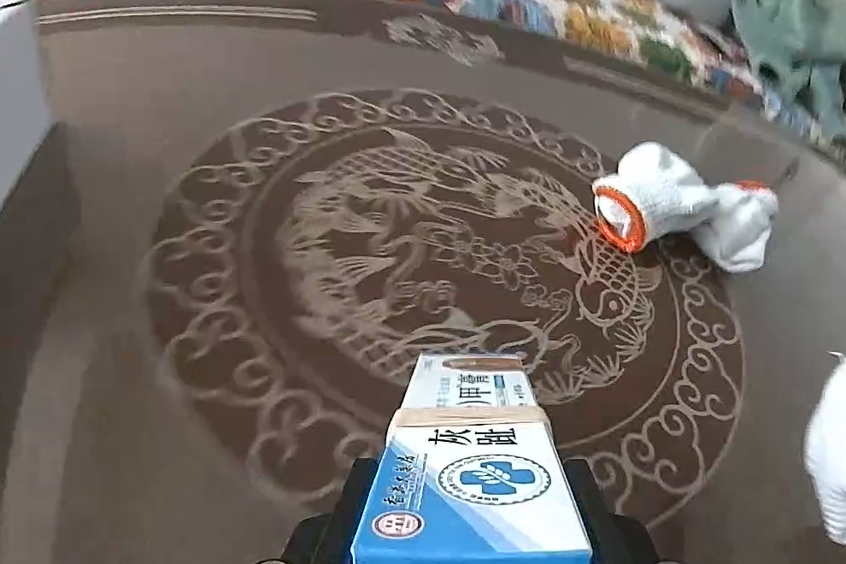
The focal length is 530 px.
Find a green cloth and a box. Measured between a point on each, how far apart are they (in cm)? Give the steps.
Green cloth: at (802, 49), depth ≈ 92.1 cm
Box: at (470, 539), depth ≈ 8.6 cm
Difference across the image ≈ 108.8 cm
Depth difference = 92.1 - 8.6 = 83.5 cm
Total distance = √(difference across the image² + depth difference²) = √(108.8² + 83.5²) = 137.1 cm
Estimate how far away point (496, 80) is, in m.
0.42
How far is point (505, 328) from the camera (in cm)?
27.0
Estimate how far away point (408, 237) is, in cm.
28.6
